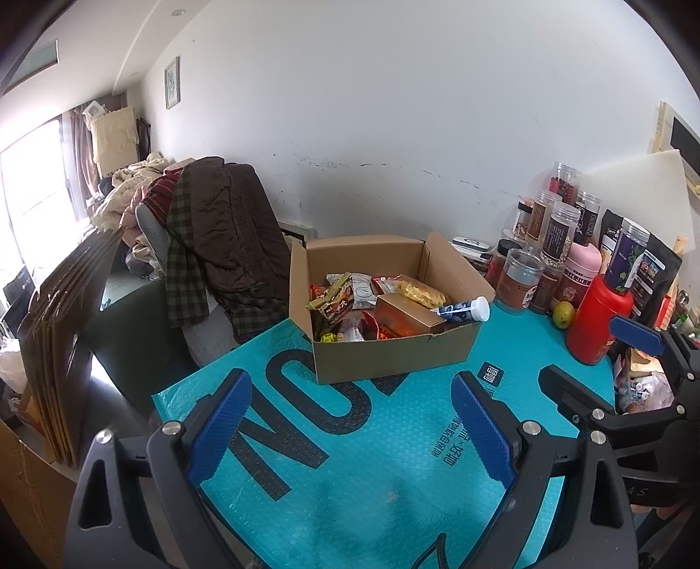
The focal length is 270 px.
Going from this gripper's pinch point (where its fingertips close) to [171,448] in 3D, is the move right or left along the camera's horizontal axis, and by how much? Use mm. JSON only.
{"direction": "left", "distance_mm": 49}

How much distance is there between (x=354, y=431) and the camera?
0.296m

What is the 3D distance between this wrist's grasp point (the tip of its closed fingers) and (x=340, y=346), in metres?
0.173

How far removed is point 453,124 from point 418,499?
2.387ft

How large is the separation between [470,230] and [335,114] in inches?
20.97

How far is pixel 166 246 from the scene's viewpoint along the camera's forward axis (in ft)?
2.088

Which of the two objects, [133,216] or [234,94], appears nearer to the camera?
[234,94]

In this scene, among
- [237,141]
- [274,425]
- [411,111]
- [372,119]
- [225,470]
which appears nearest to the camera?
[225,470]

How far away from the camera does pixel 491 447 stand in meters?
0.070

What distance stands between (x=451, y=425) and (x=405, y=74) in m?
0.768

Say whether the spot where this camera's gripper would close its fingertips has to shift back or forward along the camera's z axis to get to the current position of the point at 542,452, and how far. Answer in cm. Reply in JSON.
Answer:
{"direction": "back", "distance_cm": 7.8}

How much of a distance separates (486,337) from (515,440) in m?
0.404

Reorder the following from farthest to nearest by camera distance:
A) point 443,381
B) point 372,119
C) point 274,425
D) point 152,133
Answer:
point 152,133 > point 372,119 > point 443,381 > point 274,425

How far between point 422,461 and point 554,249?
1.384 feet

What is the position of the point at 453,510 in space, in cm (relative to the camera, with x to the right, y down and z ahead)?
(11.3, 23.2, 20.4)

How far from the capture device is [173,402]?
0.289m

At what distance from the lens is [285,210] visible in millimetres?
1051

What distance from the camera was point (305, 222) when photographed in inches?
39.93

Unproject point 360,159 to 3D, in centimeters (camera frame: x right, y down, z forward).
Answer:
(3.7, -41.1, 73.4)

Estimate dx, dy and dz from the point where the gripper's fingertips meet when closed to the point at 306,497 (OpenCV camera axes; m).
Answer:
(-0.044, 0.180, 0.094)

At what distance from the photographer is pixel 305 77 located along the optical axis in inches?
26.24

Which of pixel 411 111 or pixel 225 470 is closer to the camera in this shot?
pixel 225 470

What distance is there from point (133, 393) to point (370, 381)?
42.03 inches

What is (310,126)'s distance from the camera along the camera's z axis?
2.520ft

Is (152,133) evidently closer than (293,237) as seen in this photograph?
No

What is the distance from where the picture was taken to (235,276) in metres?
0.809

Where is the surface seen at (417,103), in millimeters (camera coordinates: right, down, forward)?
(176, -491, 543)
